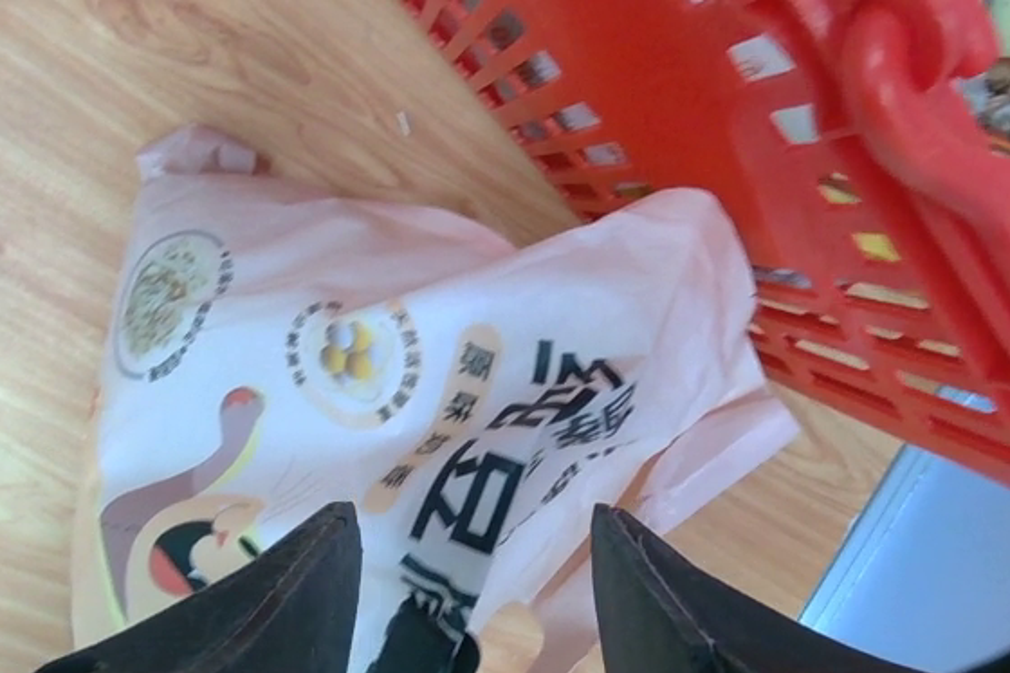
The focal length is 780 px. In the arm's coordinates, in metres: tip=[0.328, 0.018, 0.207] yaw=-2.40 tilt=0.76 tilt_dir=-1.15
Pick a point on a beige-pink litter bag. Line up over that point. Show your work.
Beige-pink litter bag: pixel (367, 359)
Where the gripper would land: (420, 489)
Offset right in the picture ≈ -0.008 m
Offset up in the picture ≈ 0.027 m
Picture right, in the arm's axes = (cos(yaw), sin(yaw)) = (cos(-2.40), sin(-2.40)) = (-0.737, -0.675)
Picture up, in the arm's axes = (-sin(yaw), cos(yaw)) = (0.675, -0.737)
Move = offset right × picture right + offset up × picture up = -0.008 × (-0.737, -0.675) + 0.027 × (0.675, -0.737) = (0.024, -0.014) m
Goal = tip + move = (0.328, 0.018) + (0.024, -0.014) = (0.352, 0.004) m
Distance to move = √(0.024² + (-0.014)²) = 0.028 m
Already lined up (within 0.02 m)? 0.028 ≥ 0.02, so no
